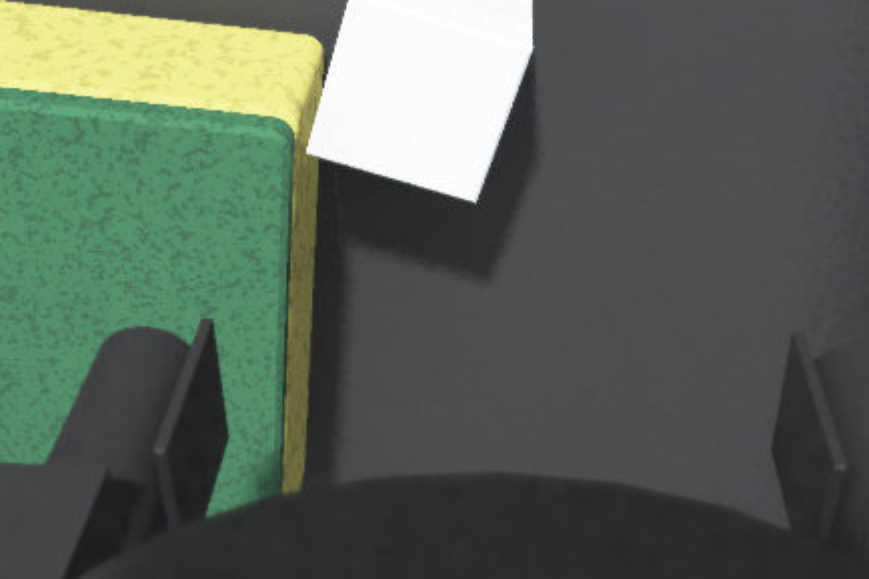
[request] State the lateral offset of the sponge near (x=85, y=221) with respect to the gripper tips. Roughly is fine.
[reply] left 6 centimetres
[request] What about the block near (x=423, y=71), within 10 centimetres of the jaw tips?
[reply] yep
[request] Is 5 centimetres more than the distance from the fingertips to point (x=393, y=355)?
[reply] nope
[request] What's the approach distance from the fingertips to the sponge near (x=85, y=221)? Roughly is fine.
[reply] 5 centimetres
